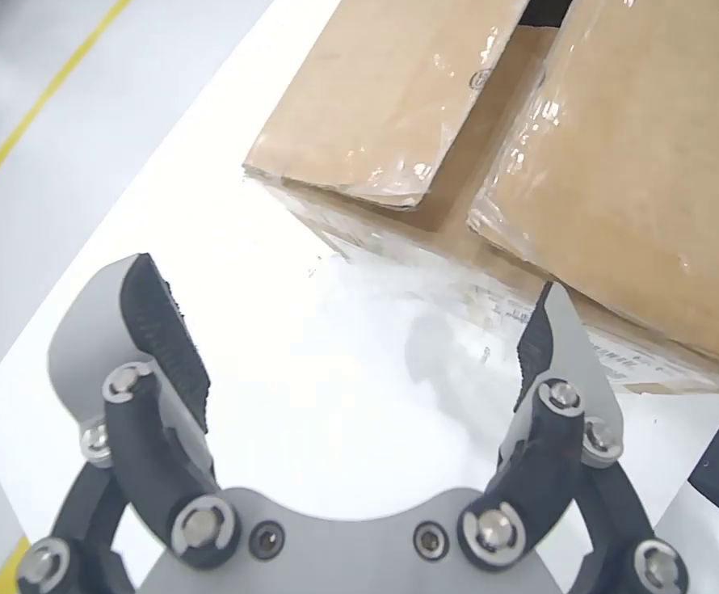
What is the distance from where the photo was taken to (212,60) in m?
1.402

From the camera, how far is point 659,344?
0.428 ft

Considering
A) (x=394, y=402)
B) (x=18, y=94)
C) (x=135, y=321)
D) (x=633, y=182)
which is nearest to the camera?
(x=135, y=321)

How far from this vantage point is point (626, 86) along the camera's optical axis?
14.2cm

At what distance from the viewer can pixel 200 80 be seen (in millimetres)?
1389

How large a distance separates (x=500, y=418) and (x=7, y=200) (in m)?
2.128

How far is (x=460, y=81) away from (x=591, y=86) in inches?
2.05

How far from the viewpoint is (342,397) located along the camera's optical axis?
32.8cm

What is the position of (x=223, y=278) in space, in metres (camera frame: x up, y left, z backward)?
(0.019, 0.138, -0.389)

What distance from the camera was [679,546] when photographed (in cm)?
48.5

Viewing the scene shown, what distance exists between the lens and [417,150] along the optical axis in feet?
0.493

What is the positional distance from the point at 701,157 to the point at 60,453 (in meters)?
0.554

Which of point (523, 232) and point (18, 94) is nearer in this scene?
point (523, 232)

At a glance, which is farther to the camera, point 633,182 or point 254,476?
point 254,476

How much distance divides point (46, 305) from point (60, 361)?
490 mm

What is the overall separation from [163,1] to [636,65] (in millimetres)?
2163

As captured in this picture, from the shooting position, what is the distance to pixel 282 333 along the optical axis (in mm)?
356

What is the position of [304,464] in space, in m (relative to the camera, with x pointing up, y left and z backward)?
(-0.138, 0.046, -0.324)

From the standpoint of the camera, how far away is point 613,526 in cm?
7.3

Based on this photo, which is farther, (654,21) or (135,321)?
(654,21)

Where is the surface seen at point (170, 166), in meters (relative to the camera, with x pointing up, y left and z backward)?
(0.155, 0.226, -0.444)

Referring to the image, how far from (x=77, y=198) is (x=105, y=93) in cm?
50.4

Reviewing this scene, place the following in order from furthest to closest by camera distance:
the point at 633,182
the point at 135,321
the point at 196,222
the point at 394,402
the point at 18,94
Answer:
1. the point at 18,94
2. the point at 196,222
3. the point at 394,402
4. the point at 633,182
5. the point at 135,321
